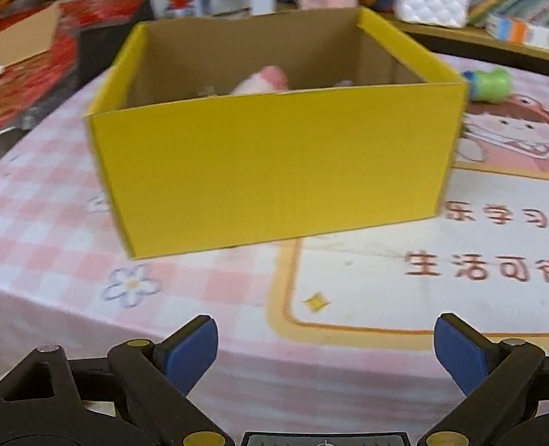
real distance the surface at (247, 180) to the surface at (10, 441) (centimeters): 21.1
the surface at (247, 33) depth (centimeters): 38.3
the surface at (543, 221) vs the surface at (191, 351) nearer: surface at (191, 351)
sensor-to-surface at (457, 92) distance (centimeters): 23.5
the surface at (10, 441) vs the surface at (247, 180) nearer: surface at (10, 441)
